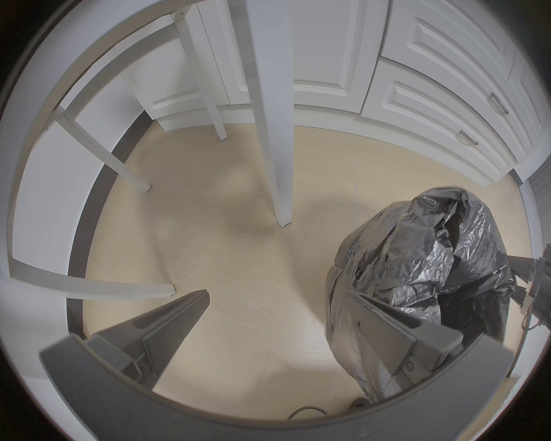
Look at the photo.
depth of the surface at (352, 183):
0.36 m
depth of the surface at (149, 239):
0.36 m
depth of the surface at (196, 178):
0.41 m
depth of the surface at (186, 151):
0.46 m
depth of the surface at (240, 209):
0.36 m
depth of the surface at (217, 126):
0.40 m
